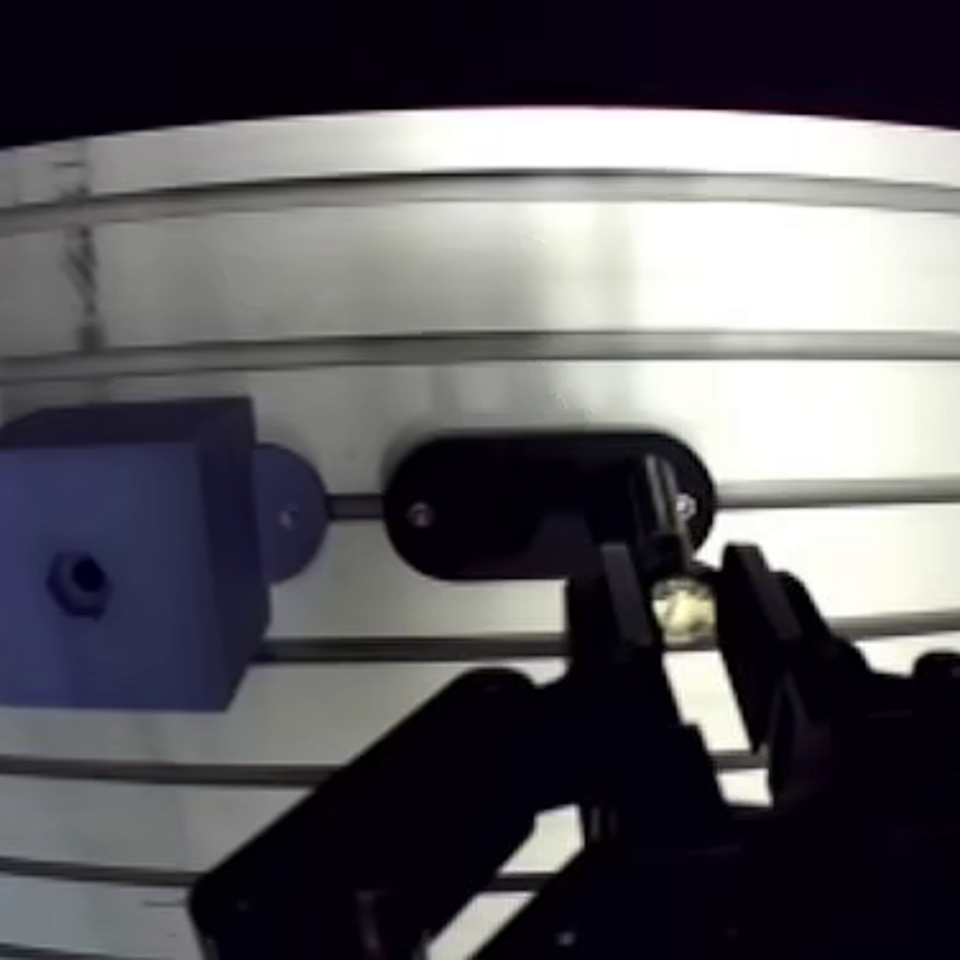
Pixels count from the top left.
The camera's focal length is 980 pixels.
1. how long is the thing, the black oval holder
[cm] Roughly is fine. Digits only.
10
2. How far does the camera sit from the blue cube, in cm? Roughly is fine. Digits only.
25
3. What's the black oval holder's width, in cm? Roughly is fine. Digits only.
5
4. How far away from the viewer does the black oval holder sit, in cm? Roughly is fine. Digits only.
30
